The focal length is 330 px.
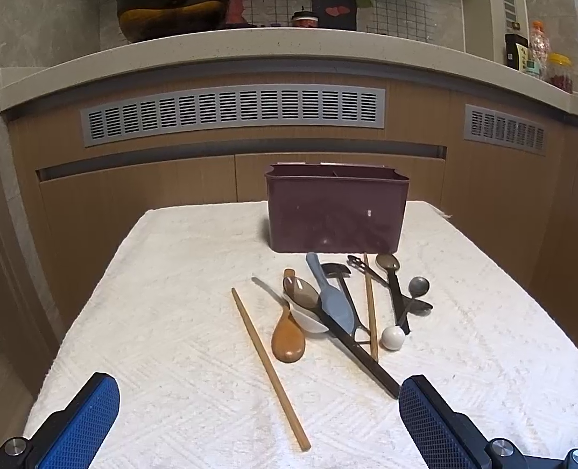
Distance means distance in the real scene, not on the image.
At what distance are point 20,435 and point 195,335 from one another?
2.768 feet

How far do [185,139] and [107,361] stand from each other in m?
0.45

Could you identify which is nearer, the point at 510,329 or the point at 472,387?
the point at 472,387

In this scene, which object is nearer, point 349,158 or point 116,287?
point 116,287

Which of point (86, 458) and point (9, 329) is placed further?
point (9, 329)

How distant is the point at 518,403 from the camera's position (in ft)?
0.67

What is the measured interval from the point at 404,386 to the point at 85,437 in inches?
4.19

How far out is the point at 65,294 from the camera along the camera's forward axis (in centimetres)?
68.6

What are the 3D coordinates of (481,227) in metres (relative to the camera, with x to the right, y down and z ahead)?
(0.477, -0.032, 0.722)

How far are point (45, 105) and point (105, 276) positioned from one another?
43.8 cm

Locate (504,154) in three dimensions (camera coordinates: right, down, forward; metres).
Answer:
(0.510, -0.204, 0.652)

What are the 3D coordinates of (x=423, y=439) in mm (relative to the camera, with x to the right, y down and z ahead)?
(44, 62, 83)

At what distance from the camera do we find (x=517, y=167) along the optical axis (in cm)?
66.6

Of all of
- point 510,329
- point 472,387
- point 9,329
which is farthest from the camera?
point 9,329

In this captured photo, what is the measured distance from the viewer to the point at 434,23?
1.01 metres

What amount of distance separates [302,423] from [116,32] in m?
1.31

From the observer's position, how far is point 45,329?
2.045ft

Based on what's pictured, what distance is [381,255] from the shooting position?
432mm

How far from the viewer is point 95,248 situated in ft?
2.13

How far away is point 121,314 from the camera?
313 millimetres

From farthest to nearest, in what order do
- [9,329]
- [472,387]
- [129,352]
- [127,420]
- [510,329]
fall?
[9,329], [510,329], [129,352], [472,387], [127,420]

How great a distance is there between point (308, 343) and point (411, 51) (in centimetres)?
55.7

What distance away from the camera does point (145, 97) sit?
1.781 feet
